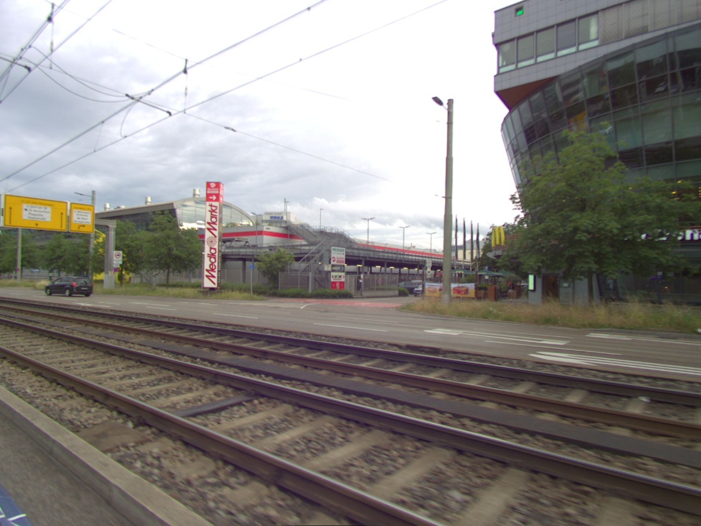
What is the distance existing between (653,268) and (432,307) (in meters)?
9.31

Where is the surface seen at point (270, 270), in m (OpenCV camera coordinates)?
(-7.62, 0.68, 41.34)

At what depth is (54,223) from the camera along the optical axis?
129ft

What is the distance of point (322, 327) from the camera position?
45.9 ft

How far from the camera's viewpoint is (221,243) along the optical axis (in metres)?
38.4

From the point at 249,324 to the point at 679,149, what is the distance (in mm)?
26096

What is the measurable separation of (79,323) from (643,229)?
20346 millimetres

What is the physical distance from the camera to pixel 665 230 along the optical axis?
17.2 m

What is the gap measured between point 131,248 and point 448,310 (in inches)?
1511

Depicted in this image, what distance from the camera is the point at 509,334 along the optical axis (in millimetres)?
13282

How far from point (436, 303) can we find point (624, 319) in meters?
9.28

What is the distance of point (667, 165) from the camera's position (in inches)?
1041

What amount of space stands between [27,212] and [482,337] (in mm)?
41835

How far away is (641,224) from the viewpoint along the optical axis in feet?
55.3

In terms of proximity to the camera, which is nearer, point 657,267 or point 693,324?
point 693,324

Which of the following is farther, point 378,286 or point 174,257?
point 378,286

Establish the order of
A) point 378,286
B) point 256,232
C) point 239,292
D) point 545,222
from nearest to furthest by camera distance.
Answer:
point 545,222
point 239,292
point 378,286
point 256,232

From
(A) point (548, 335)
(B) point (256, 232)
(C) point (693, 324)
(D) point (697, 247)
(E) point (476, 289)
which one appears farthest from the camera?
(B) point (256, 232)

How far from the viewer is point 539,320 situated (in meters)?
17.5

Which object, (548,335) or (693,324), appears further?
(693,324)

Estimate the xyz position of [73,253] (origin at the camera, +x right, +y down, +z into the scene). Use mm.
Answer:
(-34936, -1150, 53384)

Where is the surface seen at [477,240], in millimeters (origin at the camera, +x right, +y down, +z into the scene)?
(14231, -2477, 49908)

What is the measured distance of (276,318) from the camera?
57.2 feet
